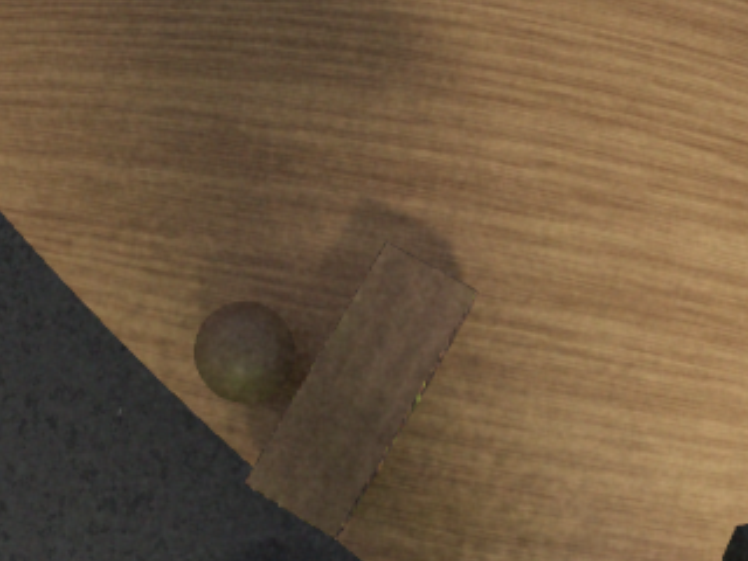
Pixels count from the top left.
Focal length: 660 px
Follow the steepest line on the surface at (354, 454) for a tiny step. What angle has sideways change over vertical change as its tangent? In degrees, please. 90
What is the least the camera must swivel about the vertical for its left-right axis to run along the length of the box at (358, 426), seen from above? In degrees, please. 60
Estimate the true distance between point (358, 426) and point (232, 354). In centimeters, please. 5.6
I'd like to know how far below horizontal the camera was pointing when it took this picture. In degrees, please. 76
